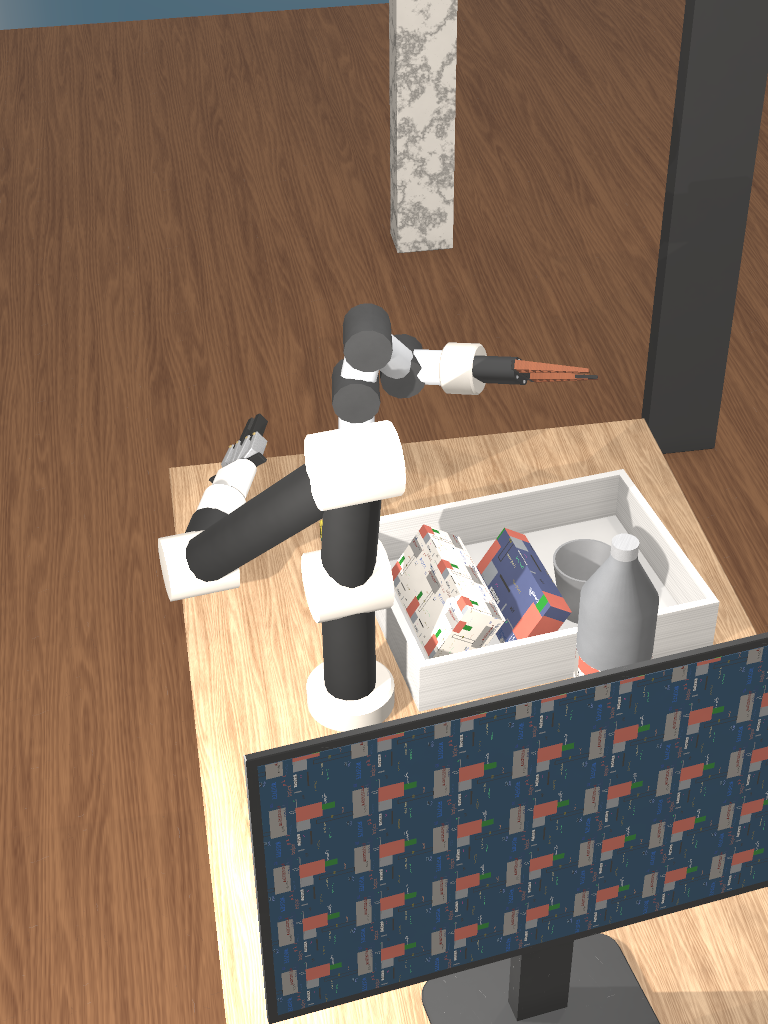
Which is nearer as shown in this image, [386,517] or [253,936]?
[253,936]

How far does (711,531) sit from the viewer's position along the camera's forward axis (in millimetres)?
3568

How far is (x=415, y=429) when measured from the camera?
153.26 inches

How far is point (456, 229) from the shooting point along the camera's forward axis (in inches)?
185.09

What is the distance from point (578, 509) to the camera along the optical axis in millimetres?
2275

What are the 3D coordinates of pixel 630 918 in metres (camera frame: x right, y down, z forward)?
(0.240, 0.396, 1.570)

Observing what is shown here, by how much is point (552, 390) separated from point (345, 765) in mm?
2792

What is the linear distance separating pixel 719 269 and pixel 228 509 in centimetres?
175.9

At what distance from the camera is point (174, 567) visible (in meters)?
2.04

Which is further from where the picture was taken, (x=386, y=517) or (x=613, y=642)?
(x=386, y=517)

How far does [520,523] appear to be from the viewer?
2.26m

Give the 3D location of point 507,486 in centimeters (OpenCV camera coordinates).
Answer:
(18.1, -3.7, 236.5)

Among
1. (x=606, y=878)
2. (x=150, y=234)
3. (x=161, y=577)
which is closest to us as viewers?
(x=606, y=878)

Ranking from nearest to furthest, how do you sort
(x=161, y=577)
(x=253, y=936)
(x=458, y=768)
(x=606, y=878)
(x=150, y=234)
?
(x=458, y=768) → (x=606, y=878) → (x=253, y=936) → (x=161, y=577) → (x=150, y=234)

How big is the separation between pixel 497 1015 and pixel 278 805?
0.47 m

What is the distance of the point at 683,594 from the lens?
212.1 centimetres

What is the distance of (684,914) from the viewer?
174.8 centimetres

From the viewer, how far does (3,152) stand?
514.2 cm

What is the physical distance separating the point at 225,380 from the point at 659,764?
2767mm

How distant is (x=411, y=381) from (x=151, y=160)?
3.00 meters

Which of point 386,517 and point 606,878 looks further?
point 386,517

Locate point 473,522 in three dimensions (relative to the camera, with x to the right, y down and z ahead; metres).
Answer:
(0.124, 0.015, 2.231)

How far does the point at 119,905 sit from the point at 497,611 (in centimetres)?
110.1
